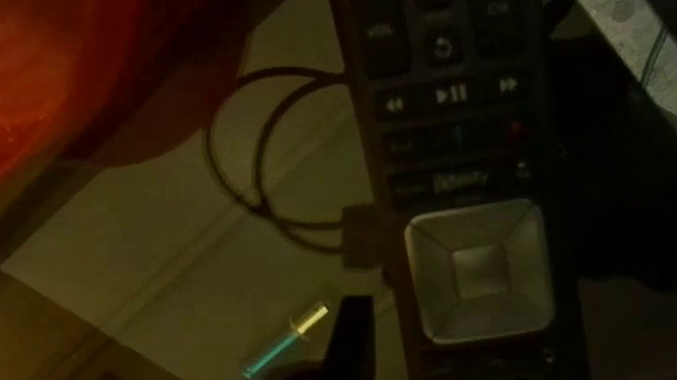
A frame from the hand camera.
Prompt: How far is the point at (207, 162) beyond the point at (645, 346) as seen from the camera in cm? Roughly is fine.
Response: 9

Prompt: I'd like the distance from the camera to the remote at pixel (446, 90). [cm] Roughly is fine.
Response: 16

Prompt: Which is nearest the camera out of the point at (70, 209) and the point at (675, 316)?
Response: point at (675, 316)

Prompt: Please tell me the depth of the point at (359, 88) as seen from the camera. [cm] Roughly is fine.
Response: 16

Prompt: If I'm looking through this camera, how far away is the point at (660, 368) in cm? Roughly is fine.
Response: 19

